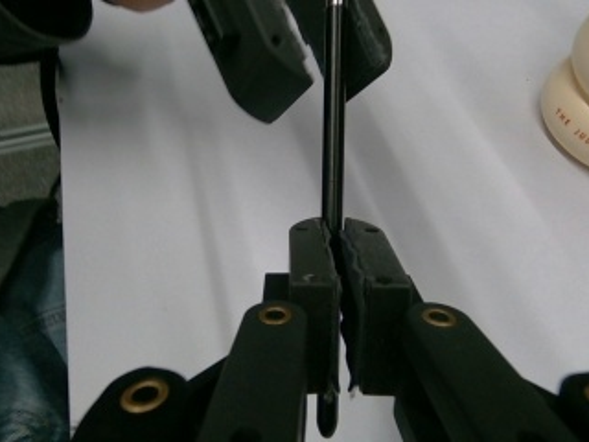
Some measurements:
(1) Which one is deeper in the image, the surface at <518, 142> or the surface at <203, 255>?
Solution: the surface at <518, 142>
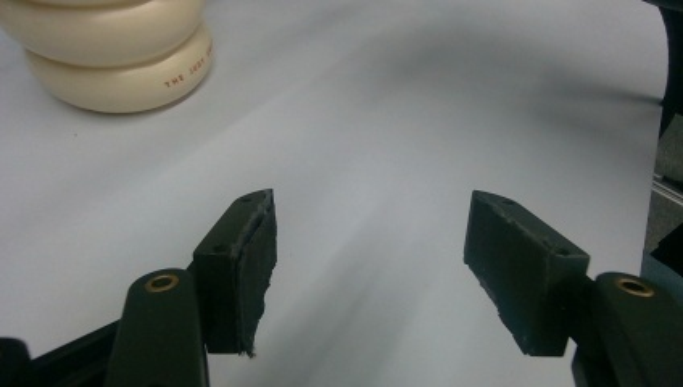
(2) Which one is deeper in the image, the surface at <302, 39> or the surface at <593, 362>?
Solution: the surface at <302, 39>
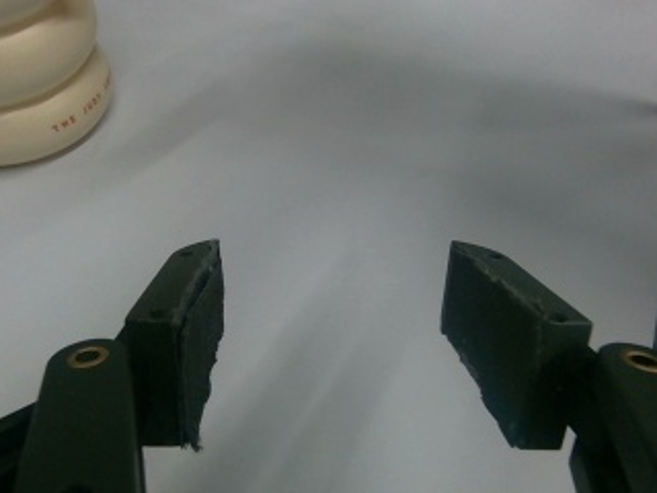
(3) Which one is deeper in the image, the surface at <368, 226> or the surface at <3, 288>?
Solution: the surface at <368, 226>
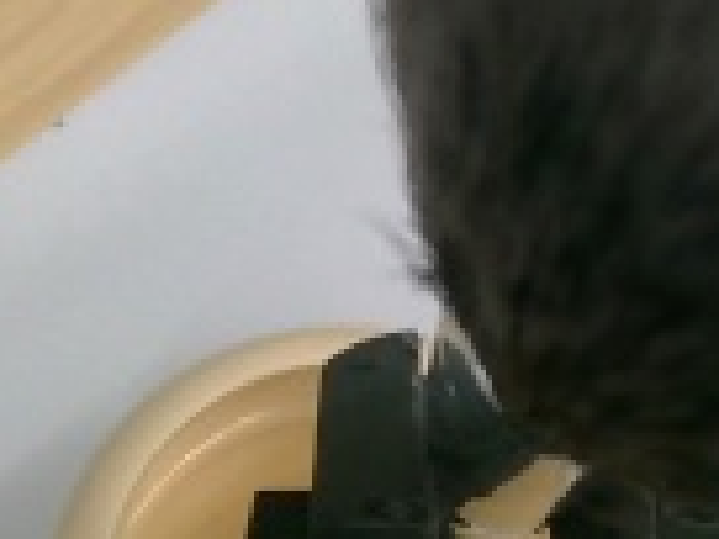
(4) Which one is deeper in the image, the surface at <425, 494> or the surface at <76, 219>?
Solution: the surface at <76, 219>
